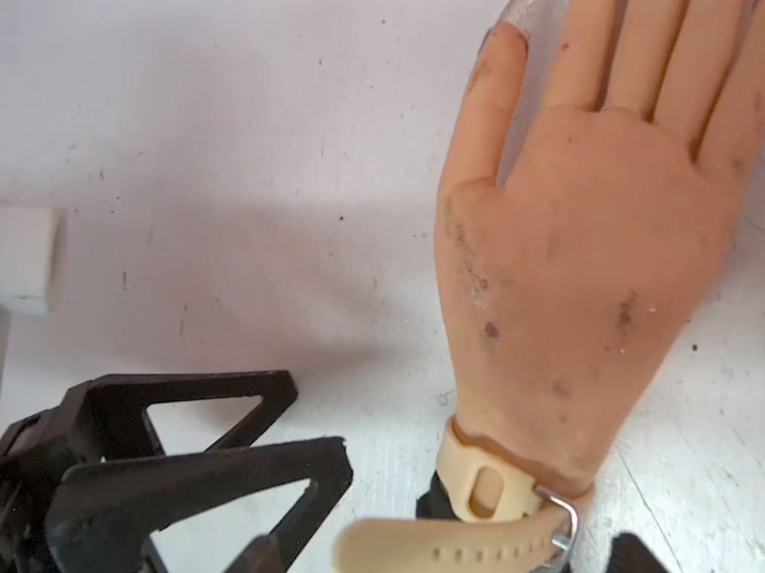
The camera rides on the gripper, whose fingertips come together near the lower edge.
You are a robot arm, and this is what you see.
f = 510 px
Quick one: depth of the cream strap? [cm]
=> Its depth is about 13.4cm.
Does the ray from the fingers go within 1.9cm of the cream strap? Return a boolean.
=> False
